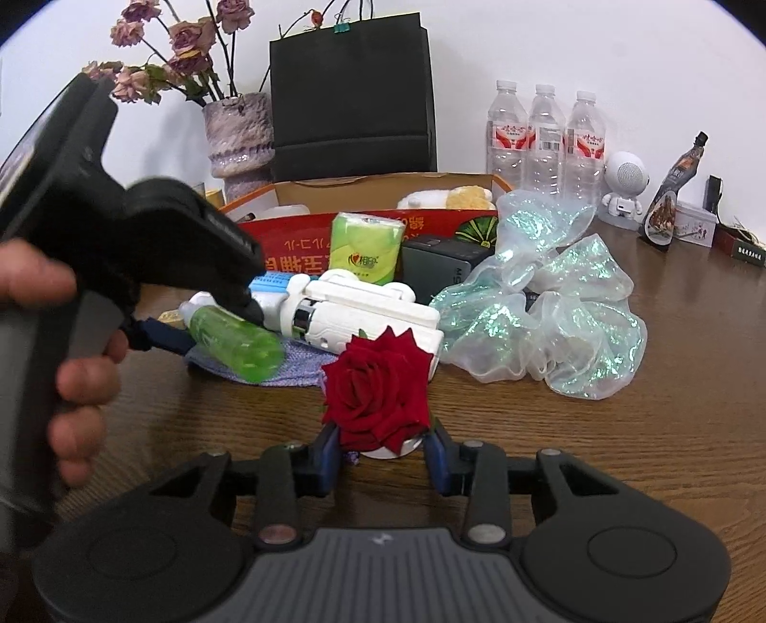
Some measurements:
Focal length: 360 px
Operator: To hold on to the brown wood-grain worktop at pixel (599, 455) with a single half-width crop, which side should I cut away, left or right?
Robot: left
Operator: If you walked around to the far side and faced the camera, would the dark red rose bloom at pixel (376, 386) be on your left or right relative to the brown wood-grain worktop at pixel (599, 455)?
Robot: right
